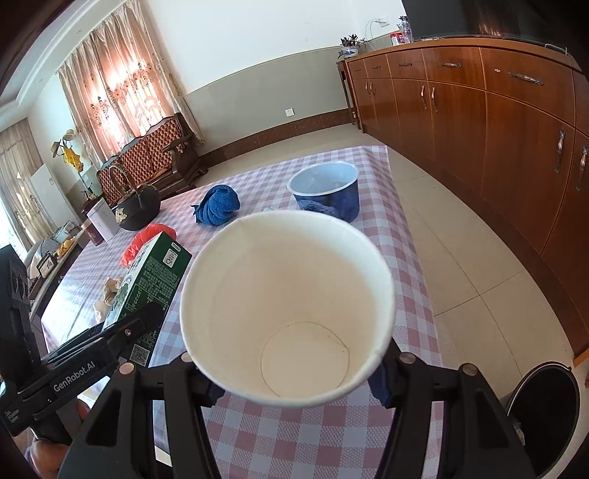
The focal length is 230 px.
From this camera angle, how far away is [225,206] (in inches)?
12.26

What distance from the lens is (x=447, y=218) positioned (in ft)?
2.674

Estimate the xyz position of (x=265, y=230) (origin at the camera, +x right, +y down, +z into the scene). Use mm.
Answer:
(-13, -10, 94)

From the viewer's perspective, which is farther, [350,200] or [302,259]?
[350,200]

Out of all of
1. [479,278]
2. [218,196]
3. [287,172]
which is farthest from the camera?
[479,278]

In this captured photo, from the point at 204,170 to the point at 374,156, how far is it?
2.432 metres

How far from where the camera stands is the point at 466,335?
479mm

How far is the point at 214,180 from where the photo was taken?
2051 millimetres

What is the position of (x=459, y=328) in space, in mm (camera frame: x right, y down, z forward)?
(468, 214, 503)

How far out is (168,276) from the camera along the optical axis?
0.548ft

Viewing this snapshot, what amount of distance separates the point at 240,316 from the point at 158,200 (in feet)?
1.846

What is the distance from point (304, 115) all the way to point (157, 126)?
5.784 feet

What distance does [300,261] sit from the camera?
100 millimetres

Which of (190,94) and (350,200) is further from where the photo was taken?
(190,94)

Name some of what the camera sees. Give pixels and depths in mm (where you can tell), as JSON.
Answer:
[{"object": "dark bin", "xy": [545, 413]}, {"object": "paper cup", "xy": [287, 306], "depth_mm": 118}, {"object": "tiled floor", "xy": [460, 258], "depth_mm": 661}, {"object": "carton", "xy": [155, 280], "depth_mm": 155}]

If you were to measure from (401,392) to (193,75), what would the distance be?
2.907 metres

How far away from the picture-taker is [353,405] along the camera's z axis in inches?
4.63

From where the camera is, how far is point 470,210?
803 mm
